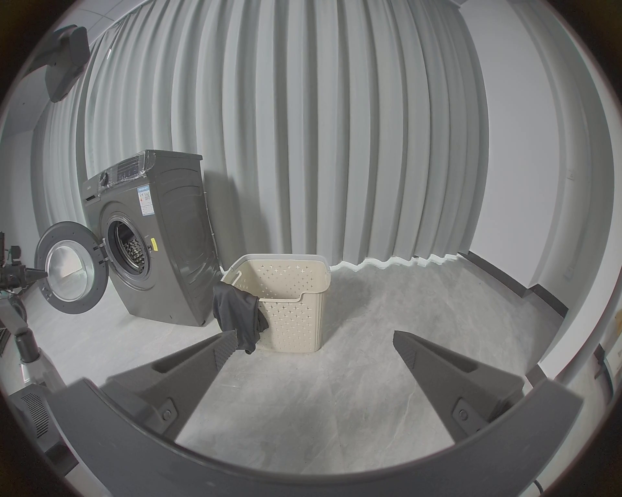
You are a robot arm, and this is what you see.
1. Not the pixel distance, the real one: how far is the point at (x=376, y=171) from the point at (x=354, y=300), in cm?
The distance is about 86.3 cm.
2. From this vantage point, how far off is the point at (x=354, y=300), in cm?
It's roughly 96.3 cm from the lens.
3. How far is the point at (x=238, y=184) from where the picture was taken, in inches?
Roughly 38.2 in from the viewpoint.
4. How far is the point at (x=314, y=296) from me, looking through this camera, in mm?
Roughly 510 mm from the viewpoint.
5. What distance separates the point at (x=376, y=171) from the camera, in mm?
About 1053 mm from the camera.
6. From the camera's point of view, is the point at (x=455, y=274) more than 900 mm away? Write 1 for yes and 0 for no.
1
